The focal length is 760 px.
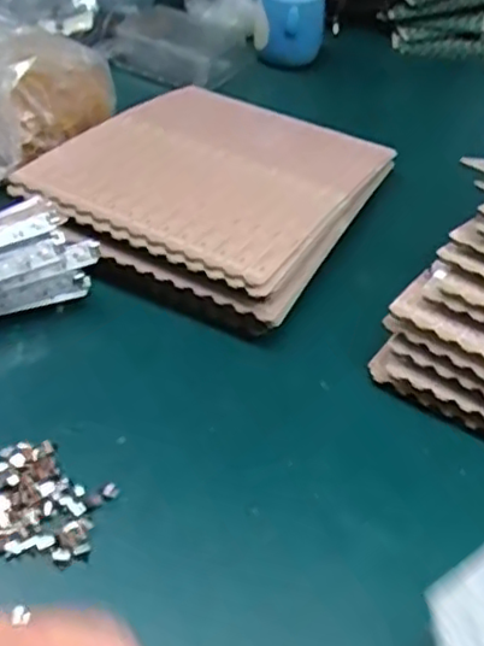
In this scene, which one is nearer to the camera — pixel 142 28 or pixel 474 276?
pixel 474 276

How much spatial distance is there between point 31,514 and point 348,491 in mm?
193

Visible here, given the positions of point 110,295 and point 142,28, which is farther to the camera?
point 142,28

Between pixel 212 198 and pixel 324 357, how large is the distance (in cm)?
16.5

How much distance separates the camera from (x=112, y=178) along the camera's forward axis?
0.62 m

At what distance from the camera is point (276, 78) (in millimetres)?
921

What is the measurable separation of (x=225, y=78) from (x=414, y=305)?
0.47 m

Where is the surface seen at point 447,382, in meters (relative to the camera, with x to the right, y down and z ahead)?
(0.140, 0.040, 0.520)

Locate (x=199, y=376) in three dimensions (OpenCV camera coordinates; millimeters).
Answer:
(-30, 37, 529)

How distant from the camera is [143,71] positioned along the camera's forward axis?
3.068ft

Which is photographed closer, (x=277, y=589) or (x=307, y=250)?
(x=277, y=589)

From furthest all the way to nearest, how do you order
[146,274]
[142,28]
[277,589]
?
[142,28], [146,274], [277,589]

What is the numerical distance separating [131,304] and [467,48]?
0.69 metres

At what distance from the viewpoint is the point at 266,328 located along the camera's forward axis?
56.4 centimetres

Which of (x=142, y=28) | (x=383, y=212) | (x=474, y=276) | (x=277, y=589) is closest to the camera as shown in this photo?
(x=277, y=589)

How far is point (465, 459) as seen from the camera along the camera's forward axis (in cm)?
50.4

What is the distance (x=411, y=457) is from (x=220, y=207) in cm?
24.8

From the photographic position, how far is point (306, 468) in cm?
49.2

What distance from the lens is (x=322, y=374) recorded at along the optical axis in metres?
0.55

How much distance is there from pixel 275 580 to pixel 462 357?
193mm

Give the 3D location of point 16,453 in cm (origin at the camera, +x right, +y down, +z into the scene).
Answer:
(-13.7, 7.9, 46.3)

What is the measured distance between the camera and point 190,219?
599 mm

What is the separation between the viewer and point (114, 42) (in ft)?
2.97
